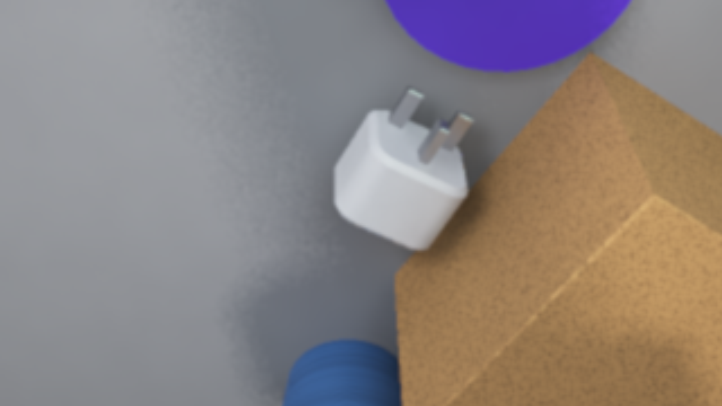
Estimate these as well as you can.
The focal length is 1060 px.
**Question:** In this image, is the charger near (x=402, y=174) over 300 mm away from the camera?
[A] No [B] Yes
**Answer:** [B] Yes

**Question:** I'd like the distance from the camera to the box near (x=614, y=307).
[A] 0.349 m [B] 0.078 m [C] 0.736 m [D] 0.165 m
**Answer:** [A] 0.349 m

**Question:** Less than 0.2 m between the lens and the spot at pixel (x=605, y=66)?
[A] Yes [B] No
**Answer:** [B] No

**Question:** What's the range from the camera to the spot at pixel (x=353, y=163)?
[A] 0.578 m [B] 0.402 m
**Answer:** [B] 0.402 m

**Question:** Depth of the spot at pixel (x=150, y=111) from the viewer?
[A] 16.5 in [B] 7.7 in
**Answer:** [A] 16.5 in

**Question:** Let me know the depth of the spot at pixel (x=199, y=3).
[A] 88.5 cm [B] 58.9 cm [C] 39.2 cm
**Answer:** [C] 39.2 cm

